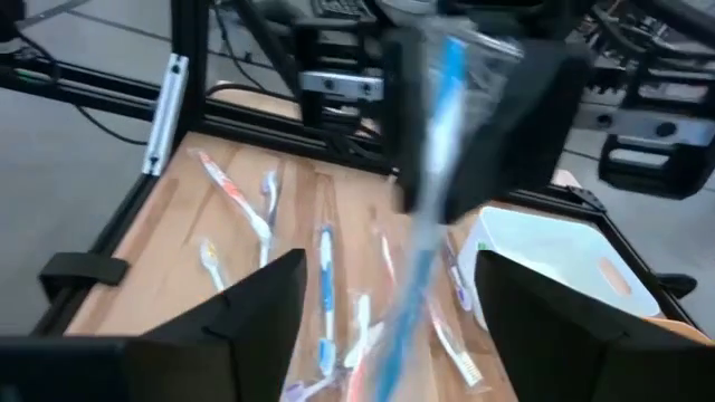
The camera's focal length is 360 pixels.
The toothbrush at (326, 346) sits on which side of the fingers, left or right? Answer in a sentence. Measured against the claw, the toothbrush at (326, 346) lies left.
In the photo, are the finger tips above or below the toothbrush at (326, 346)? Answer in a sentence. In the photo, the finger tips are above the toothbrush at (326, 346).
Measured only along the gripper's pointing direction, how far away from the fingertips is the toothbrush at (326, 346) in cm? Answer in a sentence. Along the gripper's pointing direction, the toothbrush at (326, 346) lies ahead of the fingertips by 16.2 cm.
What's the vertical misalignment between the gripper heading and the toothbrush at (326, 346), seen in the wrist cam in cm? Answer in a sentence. Looking through the wrist camera, the vertical separation between the gripper's forward line and the toothbrush at (326, 346) is 17.9 cm down.
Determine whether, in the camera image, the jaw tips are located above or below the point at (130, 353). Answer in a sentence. The jaw tips appear above the point at (130, 353) in the camera image.
